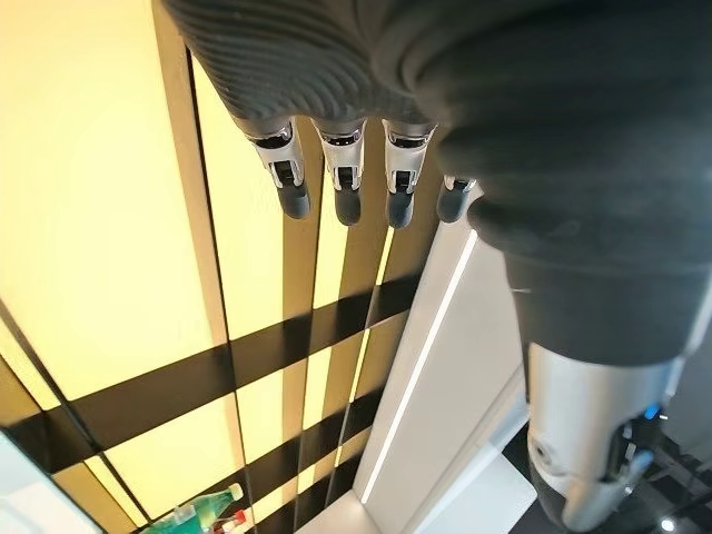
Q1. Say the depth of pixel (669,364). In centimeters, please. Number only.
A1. 6.5

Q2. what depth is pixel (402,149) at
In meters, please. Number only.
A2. 0.147

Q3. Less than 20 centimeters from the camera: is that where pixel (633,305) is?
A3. Yes.

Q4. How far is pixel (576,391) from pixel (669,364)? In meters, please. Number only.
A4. 0.017

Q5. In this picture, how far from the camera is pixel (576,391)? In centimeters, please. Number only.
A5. 7.5

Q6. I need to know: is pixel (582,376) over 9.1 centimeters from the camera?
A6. No.

